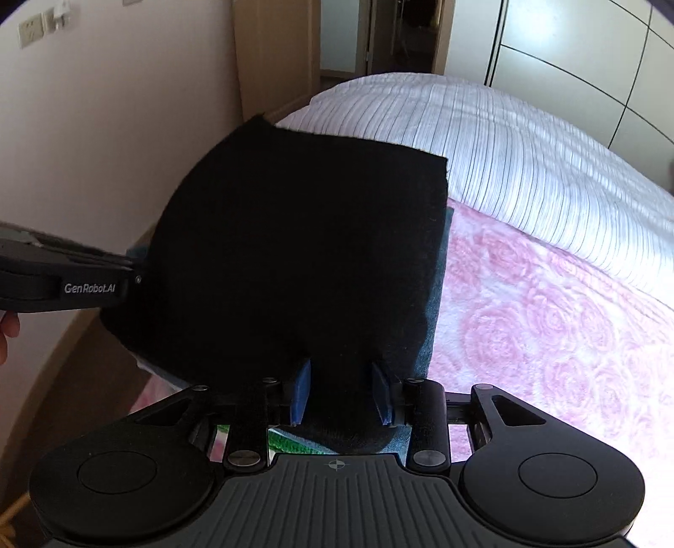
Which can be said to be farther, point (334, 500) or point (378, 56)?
point (378, 56)

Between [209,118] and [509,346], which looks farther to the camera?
[209,118]

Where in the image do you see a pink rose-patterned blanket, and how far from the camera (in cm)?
[548,316], 41.6 cm

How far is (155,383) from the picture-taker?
12.24 inches

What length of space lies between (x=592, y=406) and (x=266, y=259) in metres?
0.471

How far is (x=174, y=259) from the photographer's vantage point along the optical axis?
0.197 meters

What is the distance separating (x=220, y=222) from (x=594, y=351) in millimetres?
538

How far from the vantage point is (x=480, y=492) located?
46 millimetres

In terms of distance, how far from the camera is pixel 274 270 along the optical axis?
19.6 cm

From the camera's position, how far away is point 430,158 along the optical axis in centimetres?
26.0

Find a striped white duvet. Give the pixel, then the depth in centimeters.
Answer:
[506, 152], 46.6 centimeters

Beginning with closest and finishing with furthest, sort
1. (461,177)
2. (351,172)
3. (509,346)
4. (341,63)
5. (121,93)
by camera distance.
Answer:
(351,172) < (509,346) < (461,177) < (121,93) < (341,63)

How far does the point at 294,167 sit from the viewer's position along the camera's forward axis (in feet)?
0.783

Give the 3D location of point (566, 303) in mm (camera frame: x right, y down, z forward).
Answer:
(375, 12, 428)

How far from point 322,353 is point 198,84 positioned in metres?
1.358

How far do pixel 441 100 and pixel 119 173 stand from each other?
3.470ft

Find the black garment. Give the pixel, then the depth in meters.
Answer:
(295,245), 0.204 meters

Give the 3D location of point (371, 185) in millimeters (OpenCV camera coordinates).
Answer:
(24, -86, 235)

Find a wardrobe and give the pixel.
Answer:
[581, 55]

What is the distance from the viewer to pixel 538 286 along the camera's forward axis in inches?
17.61

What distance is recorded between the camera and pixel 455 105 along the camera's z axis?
53.8 centimetres
